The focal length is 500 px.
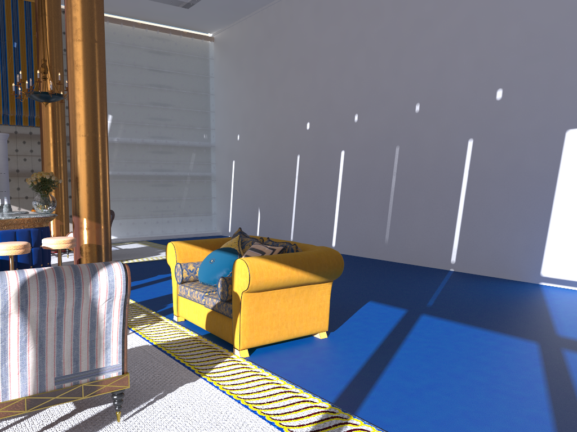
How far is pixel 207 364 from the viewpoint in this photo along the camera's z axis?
155 inches

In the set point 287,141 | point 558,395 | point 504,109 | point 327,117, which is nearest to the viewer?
point 558,395

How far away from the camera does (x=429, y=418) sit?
3.01 meters

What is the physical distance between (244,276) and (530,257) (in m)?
4.96

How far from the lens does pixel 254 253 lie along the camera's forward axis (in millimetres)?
4601

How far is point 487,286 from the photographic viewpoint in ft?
23.0

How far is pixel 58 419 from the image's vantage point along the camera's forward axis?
3.01 metres

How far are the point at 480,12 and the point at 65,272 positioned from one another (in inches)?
288

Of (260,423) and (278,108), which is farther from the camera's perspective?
(278,108)

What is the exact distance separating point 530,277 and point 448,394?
14.8 ft

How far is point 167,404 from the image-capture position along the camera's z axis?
322cm

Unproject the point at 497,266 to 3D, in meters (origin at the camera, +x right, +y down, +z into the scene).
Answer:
(3.02, 0.70, 7.62)

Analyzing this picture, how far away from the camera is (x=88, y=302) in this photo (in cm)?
267

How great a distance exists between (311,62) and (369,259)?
4557 mm

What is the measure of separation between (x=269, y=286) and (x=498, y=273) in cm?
483

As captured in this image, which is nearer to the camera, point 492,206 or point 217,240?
point 217,240

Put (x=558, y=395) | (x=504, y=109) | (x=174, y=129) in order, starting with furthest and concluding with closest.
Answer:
1. (x=174, y=129)
2. (x=504, y=109)
3. (x=558, y=395)

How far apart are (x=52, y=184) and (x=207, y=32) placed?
9.25 metres

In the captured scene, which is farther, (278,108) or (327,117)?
(278,108)

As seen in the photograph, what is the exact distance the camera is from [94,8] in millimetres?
6717

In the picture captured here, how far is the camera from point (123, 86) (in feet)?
42.7

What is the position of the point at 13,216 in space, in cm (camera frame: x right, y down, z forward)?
(-347, -5, 606)

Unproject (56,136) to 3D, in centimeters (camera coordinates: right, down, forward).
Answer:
(-517, -180, 1063)
